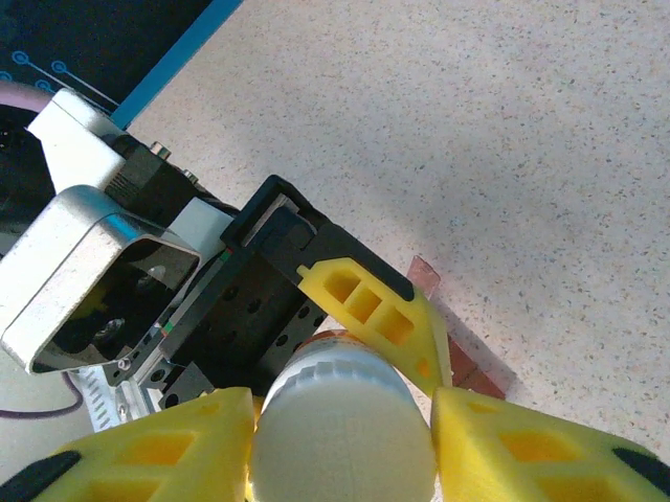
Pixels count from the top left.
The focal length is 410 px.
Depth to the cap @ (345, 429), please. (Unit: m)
I'd estimate 0.08 metres.

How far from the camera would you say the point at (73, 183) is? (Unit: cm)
I'd estimate 11 centimetres.

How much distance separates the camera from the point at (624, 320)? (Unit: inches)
The point at (624, 320) sits about 11 inches away.

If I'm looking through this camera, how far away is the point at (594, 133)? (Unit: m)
It's 0.33 metres away.

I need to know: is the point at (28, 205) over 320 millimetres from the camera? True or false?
false

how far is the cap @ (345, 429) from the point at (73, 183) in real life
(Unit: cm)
It's about 9 centimetres.

